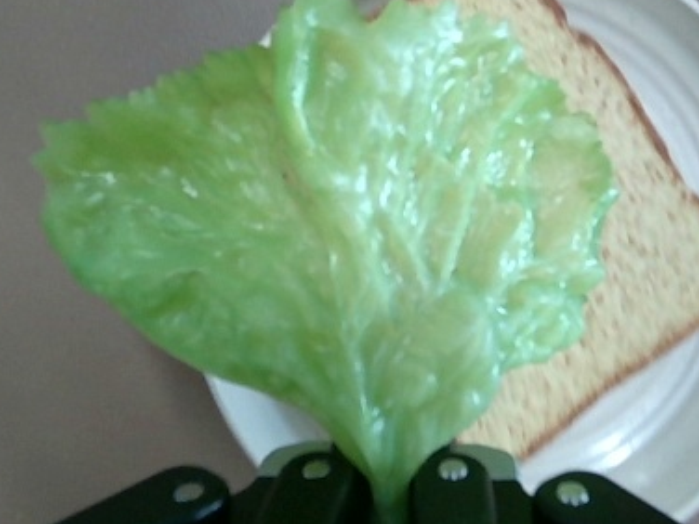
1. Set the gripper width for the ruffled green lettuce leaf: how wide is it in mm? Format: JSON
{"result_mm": 77}
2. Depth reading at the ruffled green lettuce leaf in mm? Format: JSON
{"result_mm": 117}
